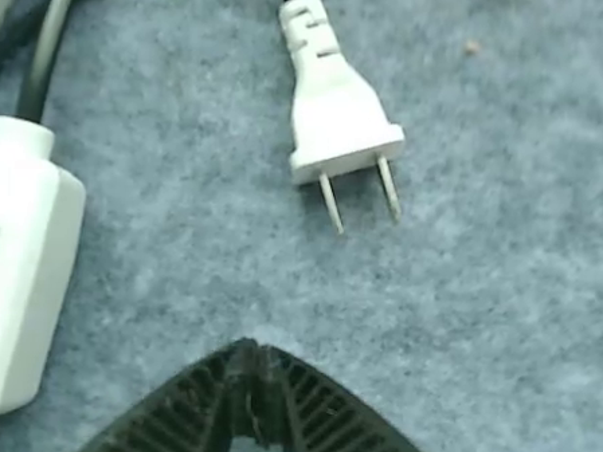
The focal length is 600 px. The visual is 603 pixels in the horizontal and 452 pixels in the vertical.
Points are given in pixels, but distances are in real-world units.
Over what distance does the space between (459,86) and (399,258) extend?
41 mm

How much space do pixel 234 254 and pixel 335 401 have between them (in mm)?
42

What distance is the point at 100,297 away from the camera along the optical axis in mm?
129

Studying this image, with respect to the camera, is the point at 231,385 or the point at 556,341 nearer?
the point at 231,385

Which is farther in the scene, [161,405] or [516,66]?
[516,66]

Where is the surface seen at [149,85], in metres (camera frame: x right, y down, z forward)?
(-0.034, -0.031, 0.136)

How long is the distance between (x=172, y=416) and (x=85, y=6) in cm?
9.5

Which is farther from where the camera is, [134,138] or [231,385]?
[134,138]

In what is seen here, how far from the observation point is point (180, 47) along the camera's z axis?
13.8 centimetres

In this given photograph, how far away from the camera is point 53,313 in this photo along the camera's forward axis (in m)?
0.121

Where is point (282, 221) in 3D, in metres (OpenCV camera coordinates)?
(-0.004, -0.001, 0.132)

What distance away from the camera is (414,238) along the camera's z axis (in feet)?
0.435

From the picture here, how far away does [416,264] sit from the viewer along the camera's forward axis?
0.132 metres

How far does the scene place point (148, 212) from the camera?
132mm

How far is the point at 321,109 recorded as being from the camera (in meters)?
0.126

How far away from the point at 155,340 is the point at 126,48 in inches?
2.57

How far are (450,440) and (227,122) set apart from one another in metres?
0.084

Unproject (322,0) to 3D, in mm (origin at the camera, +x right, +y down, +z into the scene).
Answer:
(5, -51, 140)

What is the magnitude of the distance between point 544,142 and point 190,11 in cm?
8.5

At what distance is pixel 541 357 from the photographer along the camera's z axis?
130 mm

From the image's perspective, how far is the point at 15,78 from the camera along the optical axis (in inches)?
5.36
